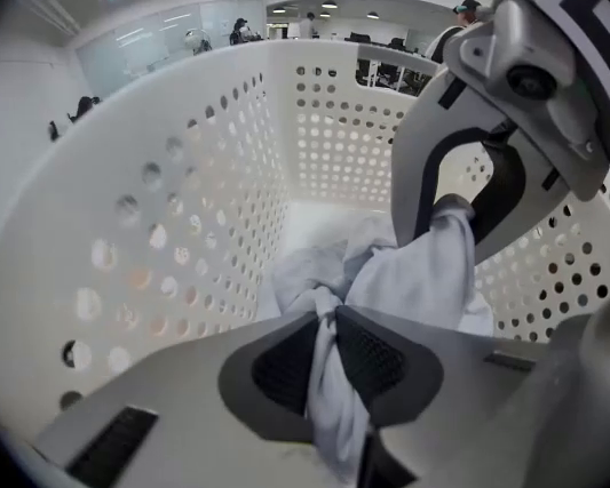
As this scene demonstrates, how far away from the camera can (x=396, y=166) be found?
76 mm

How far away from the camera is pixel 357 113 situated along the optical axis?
14.9 centimetres

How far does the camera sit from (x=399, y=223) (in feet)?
0.32

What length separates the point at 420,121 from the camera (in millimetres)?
55

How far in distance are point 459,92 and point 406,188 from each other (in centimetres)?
5.4

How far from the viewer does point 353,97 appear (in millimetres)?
134

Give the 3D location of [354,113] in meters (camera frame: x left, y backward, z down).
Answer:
(-0.051, -0.150, -0.141)

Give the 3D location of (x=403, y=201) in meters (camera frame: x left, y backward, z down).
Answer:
(-0.056, -0.086, -0.023)

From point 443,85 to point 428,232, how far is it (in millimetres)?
84

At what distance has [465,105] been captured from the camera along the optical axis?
39 mm

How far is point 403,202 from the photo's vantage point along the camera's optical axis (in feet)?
0.28

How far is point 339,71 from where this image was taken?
0.370 feet

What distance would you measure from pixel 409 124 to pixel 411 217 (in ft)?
0.17

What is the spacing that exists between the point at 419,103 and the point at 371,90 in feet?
0.37

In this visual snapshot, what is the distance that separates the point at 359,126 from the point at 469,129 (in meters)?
0.14

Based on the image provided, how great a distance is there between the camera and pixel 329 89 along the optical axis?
13.2 centimetres

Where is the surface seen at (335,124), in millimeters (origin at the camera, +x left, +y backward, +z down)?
(-33, -167, -137)
